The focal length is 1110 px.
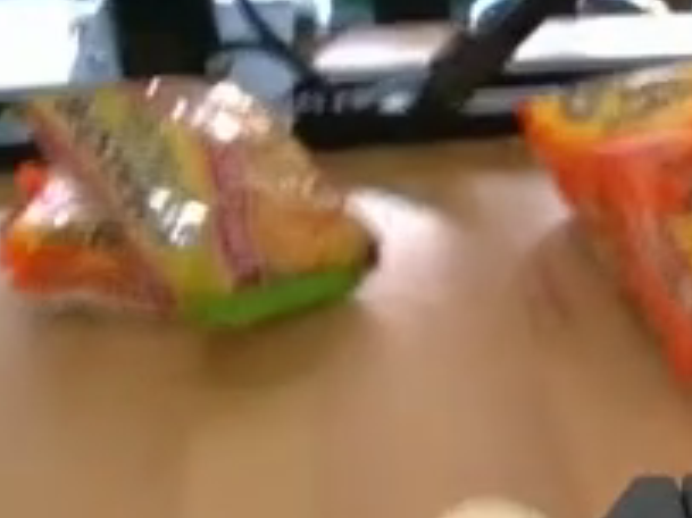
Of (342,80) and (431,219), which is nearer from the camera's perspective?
(431,219)

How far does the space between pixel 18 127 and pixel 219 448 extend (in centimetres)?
28.2

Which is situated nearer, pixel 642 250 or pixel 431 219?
pixel 642 250

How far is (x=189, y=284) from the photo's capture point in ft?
1.495

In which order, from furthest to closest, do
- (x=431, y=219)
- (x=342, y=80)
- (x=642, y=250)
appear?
1. (x=342, y=80)
2. (x=431, y=219)
3. (x=642, y=250)

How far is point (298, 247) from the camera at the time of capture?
48.3 centimetres

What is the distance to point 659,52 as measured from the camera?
676 millimetres

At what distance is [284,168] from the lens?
1.676 feet

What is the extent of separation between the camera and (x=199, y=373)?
0.476 m

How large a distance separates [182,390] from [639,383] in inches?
7.33

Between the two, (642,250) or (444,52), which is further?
(444,52)

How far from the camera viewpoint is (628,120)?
0.526 meters

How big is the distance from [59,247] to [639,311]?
0.250 meters

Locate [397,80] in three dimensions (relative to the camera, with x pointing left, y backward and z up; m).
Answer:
(-0.032, -0.656, 0.104)

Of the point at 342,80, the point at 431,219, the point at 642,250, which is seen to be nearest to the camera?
the point at 642,250

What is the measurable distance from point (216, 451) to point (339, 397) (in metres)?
0.054

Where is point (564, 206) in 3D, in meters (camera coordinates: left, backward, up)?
(-0.115, -0.573, 0.028)

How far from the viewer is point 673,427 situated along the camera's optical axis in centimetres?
41.9

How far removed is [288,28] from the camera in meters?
0.689

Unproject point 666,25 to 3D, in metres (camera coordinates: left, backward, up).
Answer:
(-0.216, -0.727, 0.158)

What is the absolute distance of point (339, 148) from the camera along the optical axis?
638mm

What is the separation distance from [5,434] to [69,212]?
101 millimetres

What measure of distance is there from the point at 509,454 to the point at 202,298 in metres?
0.138
